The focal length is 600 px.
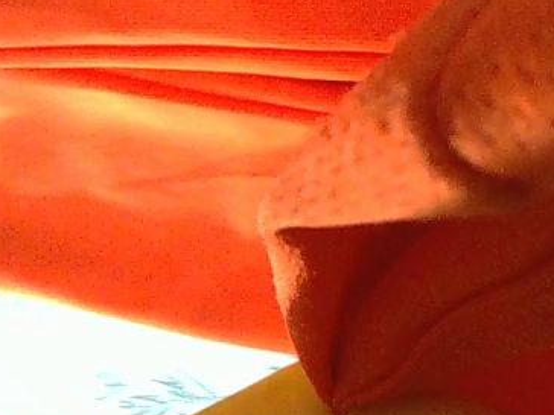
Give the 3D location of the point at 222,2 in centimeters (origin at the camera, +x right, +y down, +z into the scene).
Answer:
(-1.6, -5.9, 17.0)

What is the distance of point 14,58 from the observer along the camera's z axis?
0.192m

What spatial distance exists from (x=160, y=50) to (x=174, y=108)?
1.9 centimetres

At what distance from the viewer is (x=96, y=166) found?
214 mm

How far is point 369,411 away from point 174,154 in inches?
5.62

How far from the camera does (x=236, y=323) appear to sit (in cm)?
22.6

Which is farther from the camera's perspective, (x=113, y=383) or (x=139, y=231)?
(x=113, y=383)

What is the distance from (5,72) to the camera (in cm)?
20.2

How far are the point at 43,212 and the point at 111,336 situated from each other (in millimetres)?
62

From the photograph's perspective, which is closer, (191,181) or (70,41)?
(70,41)

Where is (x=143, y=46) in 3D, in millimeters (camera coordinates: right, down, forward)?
(-41, -49, 183)

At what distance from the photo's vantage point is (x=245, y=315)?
22.3 cm

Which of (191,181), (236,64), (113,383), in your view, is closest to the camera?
(236,64)

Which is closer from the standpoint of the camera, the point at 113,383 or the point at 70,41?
the point at 70,41

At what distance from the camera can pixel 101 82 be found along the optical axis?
0.637 ft

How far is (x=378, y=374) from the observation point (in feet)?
0.264

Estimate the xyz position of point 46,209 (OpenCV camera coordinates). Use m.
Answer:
(-0.083, 0.000, 0.224)

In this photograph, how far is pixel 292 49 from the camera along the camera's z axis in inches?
6.72

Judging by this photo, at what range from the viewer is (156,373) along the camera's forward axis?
0.259m

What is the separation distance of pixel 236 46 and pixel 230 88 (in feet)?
0.050

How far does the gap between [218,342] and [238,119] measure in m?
0.099

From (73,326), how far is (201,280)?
71 millimetres

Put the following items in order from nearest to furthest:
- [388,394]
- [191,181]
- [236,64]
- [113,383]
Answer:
[388,394] → [236,64] → [191,181] → [113,383]
